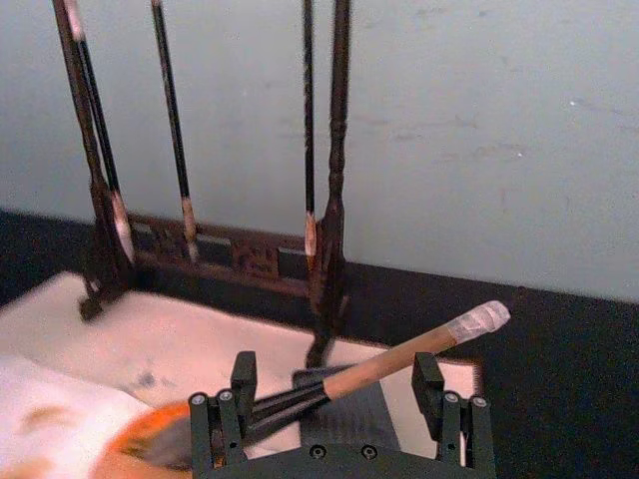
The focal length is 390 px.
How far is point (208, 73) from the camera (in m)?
0.48
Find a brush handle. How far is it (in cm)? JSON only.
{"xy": [489, 316], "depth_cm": 22.0}
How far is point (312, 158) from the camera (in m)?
0.30
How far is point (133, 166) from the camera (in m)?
0.59
